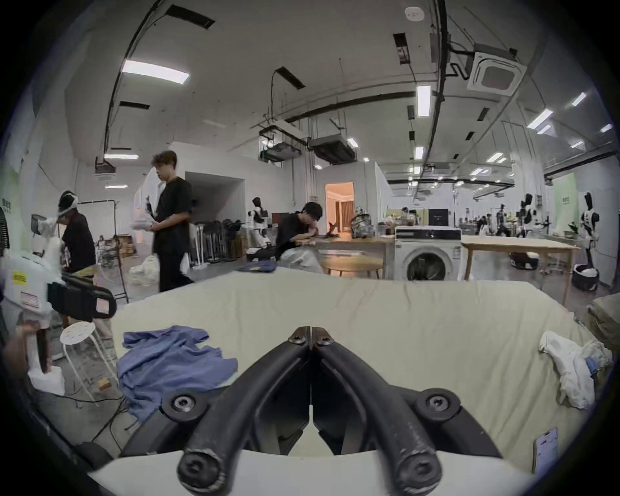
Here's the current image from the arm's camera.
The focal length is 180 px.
The range from the camera to the surface at (334, 149) is 5.27m.
Of the surface at (240, 325) and the surface at (268, 149), nearest the camera position is the surface at (240, 325).
The surface at (321, 117) has a depth from the camera of 6.15m.
In the comparison between the surface at (194, 113) and the surface at (196, 327), the closer to the camera is the surface at (196, 327).
The distance from the camera to the surface at (217, 225) comes out to 4.69m.
